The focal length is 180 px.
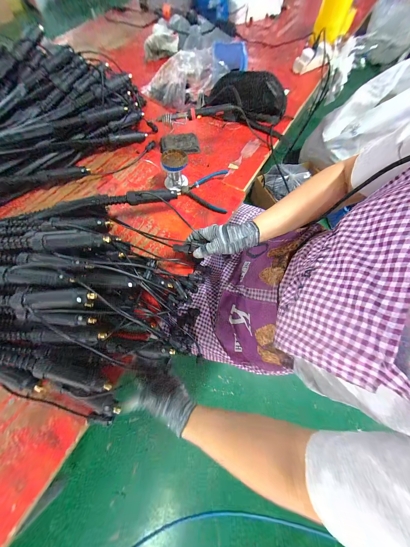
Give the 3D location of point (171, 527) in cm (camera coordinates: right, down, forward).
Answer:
(-14.8, 113.7, 79.5)

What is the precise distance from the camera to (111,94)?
48.2 cm

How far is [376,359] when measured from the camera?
146mm

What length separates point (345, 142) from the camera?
115.0 centimetres

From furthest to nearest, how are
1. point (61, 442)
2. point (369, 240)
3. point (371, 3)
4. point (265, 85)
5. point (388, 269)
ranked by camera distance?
1. point (371, 3)
2. point (265, 85)
3. point (61, 442)
4. point (369, 240)
5. point (388, 269)

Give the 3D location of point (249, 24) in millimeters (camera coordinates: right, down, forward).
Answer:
(221, -1236, 880)

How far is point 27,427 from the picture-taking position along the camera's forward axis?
0.984ft

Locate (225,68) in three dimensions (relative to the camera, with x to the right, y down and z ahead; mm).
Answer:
(71, -704, 610)

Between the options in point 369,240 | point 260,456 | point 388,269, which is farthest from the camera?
point 260,456

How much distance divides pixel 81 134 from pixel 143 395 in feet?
2.18

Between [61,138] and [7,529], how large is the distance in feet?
2.50

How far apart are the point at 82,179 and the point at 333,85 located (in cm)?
119.3

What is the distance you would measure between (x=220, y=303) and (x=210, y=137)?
21.27 inches

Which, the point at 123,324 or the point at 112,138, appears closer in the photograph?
the point at 123,324

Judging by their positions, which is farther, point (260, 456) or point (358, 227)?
point (260, 456)

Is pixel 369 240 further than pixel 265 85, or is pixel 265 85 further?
pixel 265 85

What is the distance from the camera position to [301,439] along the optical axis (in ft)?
0.86

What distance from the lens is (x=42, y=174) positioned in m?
0.46

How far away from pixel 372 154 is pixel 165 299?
1.358 feet

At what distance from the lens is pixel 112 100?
0.49 metres

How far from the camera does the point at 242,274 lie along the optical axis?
41.3 cm

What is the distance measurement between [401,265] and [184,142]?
603mm

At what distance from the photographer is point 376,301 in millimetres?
162
